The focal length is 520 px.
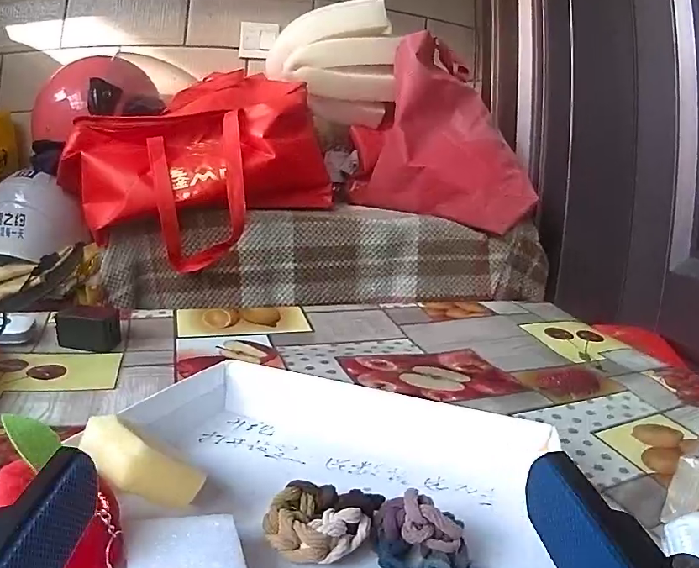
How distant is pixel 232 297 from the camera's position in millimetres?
773

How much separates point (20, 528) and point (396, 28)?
1.232 meters

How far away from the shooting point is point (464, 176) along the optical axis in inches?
31.63

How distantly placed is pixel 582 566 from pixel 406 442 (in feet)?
0.874

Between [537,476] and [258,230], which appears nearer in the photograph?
[537,476]

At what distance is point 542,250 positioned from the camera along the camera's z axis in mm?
867

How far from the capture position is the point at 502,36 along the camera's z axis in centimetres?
97.7

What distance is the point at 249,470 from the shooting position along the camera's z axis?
306 millimetres

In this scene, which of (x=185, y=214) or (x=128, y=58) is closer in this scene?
(x=185, y=214)

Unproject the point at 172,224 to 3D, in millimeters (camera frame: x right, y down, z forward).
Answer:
(-248, -86, 698)

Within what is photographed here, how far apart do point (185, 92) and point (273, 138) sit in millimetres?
192

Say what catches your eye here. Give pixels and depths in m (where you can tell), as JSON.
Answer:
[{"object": "red plush apple", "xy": [92, 548]}, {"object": "yellow sponge", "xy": [143, 460], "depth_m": 0.224}, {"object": "white tray", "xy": [386, 405], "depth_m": 0.346}]

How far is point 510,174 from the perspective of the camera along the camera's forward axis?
81.0cm

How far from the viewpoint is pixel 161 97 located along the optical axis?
0.866m

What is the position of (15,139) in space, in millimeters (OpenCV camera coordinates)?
(-696, -320, 899)

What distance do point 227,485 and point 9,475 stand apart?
0.137 m

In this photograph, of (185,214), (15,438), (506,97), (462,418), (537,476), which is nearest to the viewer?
(537,476)

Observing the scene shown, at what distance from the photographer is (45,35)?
2.899 ft
